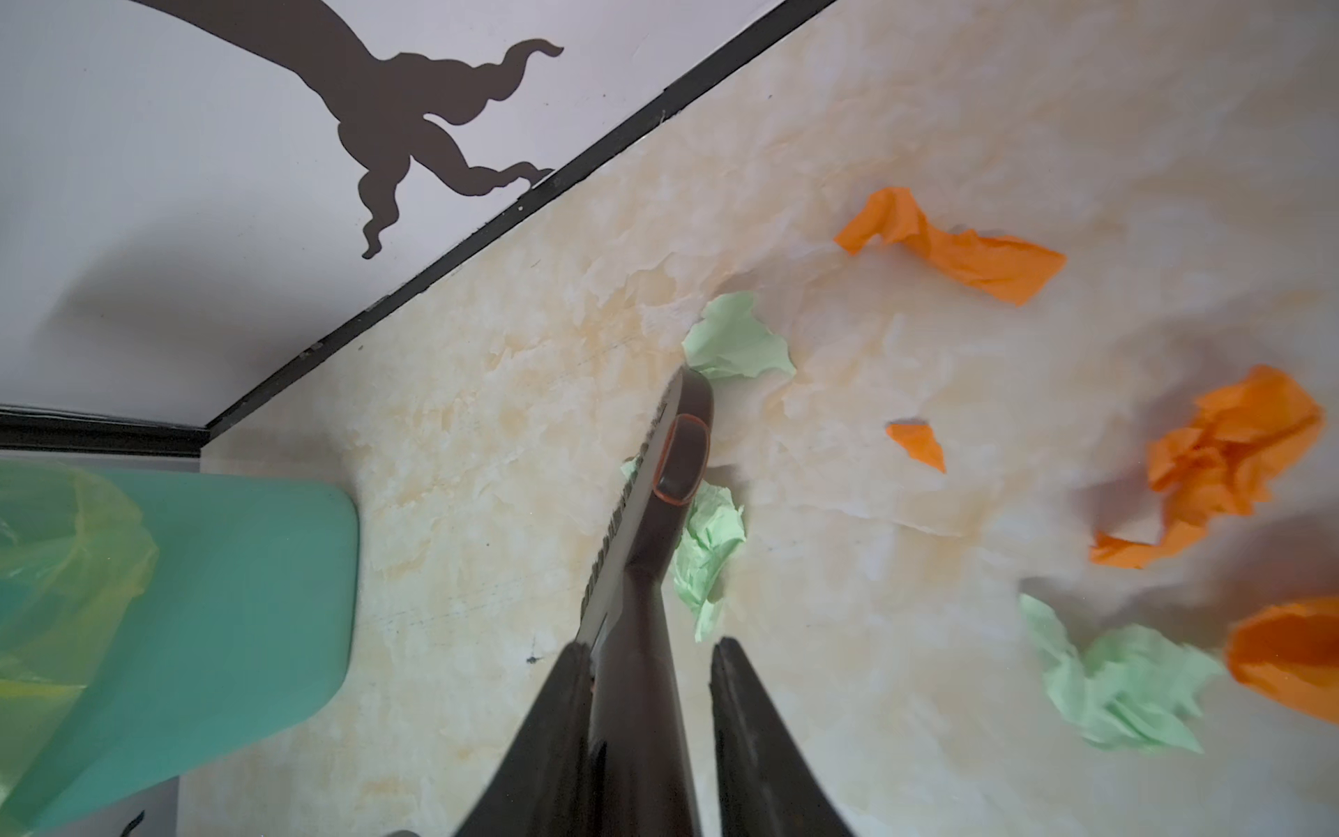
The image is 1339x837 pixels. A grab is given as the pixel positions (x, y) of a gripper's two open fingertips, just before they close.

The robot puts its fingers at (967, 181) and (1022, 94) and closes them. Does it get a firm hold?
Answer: No

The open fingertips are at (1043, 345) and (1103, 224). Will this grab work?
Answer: No

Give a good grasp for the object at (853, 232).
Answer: [[889, 291], [942, 186]]

